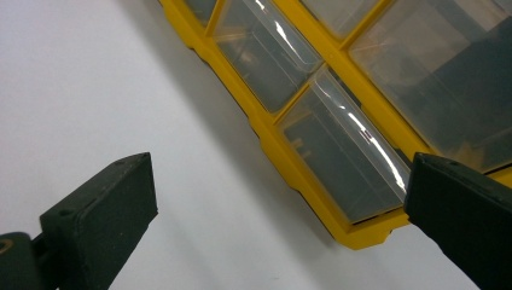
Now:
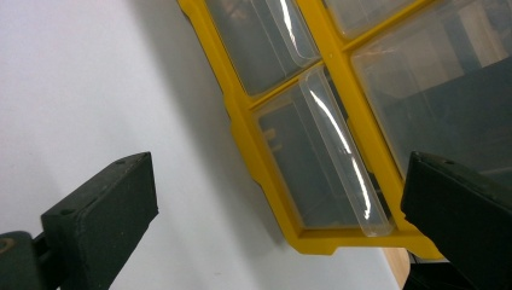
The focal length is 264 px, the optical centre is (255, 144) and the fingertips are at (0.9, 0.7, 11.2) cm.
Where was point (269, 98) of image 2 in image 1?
[288, 109]
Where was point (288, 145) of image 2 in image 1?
[316, 150]
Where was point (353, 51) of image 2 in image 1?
[349, 47]
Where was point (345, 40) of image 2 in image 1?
[340, 40]
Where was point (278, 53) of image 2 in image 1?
[287, 72]
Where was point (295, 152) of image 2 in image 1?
[323, 152]
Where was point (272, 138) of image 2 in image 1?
[300, 146]
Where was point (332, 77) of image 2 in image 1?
[337, 73]
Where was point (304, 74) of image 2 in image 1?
[313, 78]
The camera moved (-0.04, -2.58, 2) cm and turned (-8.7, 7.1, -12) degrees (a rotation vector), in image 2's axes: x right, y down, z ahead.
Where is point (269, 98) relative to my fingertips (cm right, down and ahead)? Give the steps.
Match in image 1: (288, 109)
Lens distortion: small
With the camera's turn undone = (288, 109) rotated by (8.7, -7.1, 12) degrees = (267, 72)
Parallax in y = 72 - 98 = -26 px
Pixels from centre = 72 - 144 = -72 px
Depth = (focal length * move down - pixels from centre * move ahead) / parallax = (264 * (-2.58) - (-72) * 2) / (-26) = (-681.12 - (-144)) / (-26) = -537.12 / (-26) = 20.7 cm
Right of the camera = (x - centre x) * depth / focal length = (269 - 255) * 20.7 / 264 = 1.1 cm
Down from the camera = (y - centre y) * depth / focal length = (98 - 144) * 20.7 / 264 = -3.6 cm
From the fingertips = (right, down, depth) - fingertips = (1.1, -3.6, 20.7) - (0.9, 0.7, 11.2) = (0.2, -4.3, 9.5) cm
Between the fingers? no
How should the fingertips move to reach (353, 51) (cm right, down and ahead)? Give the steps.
Match in image 1: (349, 47)
Lens distortion: small
With the camera's turn undone = (349, 47) rotated by (8.7, -7.1, 12) degrees = (341, 23)
Parallax in y = 23 - 51 = -28 px
Pixels from centre = 23 - 144 = -121 px
Depth = (focal length * move down - pixels from centre * move ahead) / parallax = (264 * (-2.58) - (-121) * 2) / (-28) = (-681.12 - (-242)) / (-28) = -439.12 / (-28) = 15.7 cm
Right of the camera = (x - centre x) * depth / focal length = (353 - 255) * 15.7 / 264 = 5.8 cm
Down from the camera = (y - centre y) * depth / focal length = (51 - 144) * 15.7 / 264 = -5.5 cm
From the fingertips = (right, down, depth) - fingertips = (5.8, -5.5, 15.7) - (0.9, 0.7, 11.2) = (4.9, -6.2, 4.5) cm
Between the fingers? no
